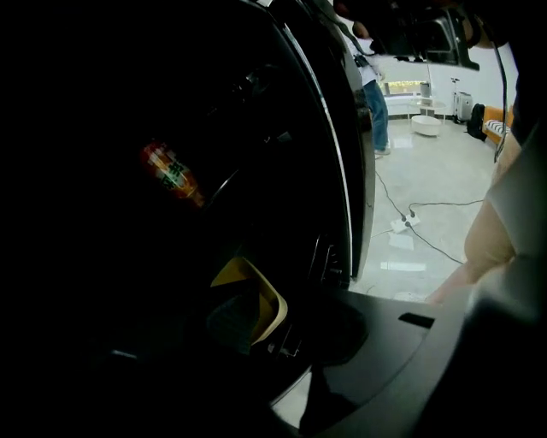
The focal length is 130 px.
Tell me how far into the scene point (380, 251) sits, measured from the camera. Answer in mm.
approx. 803 mm

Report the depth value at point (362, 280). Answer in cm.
approx. 76.5 cm

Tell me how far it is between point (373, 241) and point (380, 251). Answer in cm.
approx. 10.2 cm

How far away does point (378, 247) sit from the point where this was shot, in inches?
approx. 32.8 in

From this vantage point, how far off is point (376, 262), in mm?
approx. 782 mm

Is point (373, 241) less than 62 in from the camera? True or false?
true

